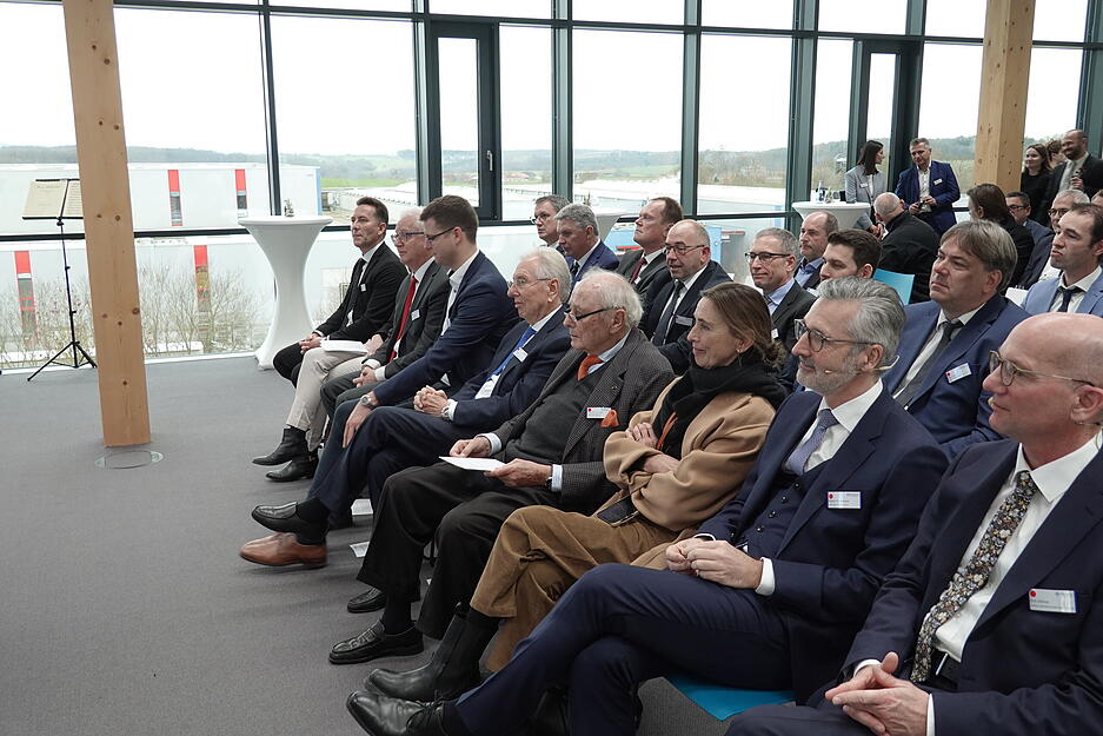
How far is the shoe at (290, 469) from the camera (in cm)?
520.7
